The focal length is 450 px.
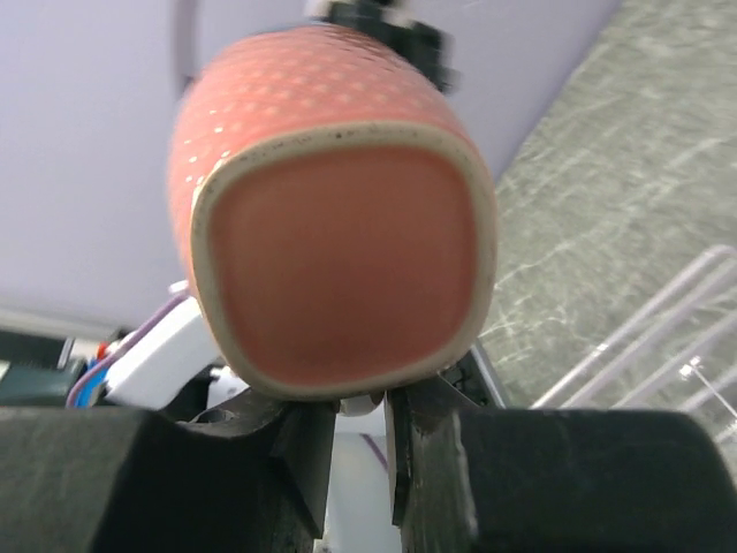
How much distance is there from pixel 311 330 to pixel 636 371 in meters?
0.43

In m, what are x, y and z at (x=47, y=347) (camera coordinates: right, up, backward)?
(-0.589, -0.131, -0.800)

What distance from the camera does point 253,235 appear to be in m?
0.08

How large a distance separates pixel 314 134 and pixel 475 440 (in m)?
0.05

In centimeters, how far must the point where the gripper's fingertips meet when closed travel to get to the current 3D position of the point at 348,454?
81.0

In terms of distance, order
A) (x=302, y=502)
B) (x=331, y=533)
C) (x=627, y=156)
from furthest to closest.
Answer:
(x=331, y=533), (x=627, y=156), (x=302, y=502)

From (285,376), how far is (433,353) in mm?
31

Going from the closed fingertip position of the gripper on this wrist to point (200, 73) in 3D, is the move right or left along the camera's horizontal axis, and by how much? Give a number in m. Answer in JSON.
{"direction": "left", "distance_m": 0.198}

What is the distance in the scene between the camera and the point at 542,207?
59.2 centimetres

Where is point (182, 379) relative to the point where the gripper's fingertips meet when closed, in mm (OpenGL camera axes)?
(-164, -74, -243)

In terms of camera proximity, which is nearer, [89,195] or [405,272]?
[405,272]

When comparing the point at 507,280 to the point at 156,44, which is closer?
the point at 156,44

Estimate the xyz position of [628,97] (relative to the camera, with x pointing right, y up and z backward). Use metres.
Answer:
(0.288, 0.203, -0.515)

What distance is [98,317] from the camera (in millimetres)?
727

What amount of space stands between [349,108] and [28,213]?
2.317 ft

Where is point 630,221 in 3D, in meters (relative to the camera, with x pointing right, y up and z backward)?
(0.266, 0.055, -0.471)

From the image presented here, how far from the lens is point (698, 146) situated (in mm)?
428

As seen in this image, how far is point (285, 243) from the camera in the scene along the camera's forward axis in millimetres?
78

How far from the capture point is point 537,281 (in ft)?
1.86

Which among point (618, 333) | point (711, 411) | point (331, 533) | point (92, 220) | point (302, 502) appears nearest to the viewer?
point (302, 502)

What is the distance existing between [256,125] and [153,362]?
14.11 inches

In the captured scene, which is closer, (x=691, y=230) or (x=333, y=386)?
(x=333, y=386)

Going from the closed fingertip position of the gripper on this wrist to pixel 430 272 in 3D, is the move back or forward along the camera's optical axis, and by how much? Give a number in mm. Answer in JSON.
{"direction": "back", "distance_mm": 60}

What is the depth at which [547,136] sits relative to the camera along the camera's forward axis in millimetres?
619

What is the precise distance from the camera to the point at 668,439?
0.108 feet

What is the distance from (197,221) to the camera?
0.07 metres
